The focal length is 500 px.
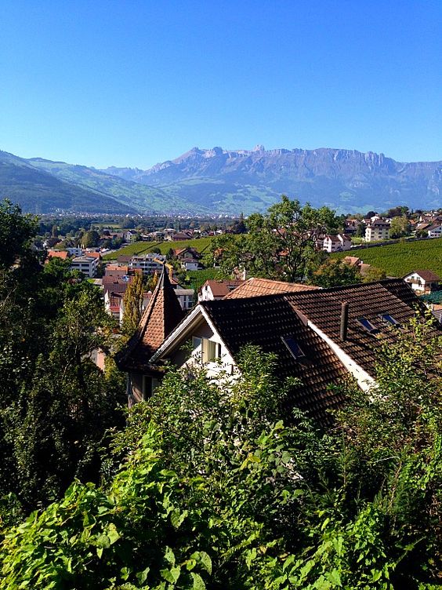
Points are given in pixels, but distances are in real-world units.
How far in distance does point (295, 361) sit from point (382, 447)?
6.33 m

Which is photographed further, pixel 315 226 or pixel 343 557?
pixel 315 226

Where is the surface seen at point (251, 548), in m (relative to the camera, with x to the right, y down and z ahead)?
(0.30, 2.47, 4.86)

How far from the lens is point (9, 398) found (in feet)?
38.7

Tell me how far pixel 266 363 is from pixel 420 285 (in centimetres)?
7067

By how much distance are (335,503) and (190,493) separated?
5.08ft

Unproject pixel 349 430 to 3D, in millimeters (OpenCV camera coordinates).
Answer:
(2191, 2298, 8445)

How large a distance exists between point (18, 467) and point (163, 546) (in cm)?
660

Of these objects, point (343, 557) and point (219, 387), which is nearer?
point (343, 557)

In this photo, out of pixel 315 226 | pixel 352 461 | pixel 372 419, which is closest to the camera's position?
pixel 352 461

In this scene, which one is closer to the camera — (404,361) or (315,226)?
(404,361)

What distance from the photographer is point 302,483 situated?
6008mm

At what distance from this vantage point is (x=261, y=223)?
30344 millimetres

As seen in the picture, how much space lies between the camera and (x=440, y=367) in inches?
345

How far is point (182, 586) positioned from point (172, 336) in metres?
10.3

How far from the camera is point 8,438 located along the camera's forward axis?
10.0 meters

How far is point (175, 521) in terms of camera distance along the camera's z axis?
14.0ft

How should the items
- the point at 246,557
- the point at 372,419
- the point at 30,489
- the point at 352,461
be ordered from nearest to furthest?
the point at 246,557, the point at 352,461, the point at 372,419, the point at 30,489

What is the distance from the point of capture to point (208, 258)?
99.8ft

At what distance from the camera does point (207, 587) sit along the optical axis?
159 inches

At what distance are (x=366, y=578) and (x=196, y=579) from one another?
158cm

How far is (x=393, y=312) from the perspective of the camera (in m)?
18.0

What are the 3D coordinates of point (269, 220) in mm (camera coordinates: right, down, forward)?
(2991, -4523, 30344)
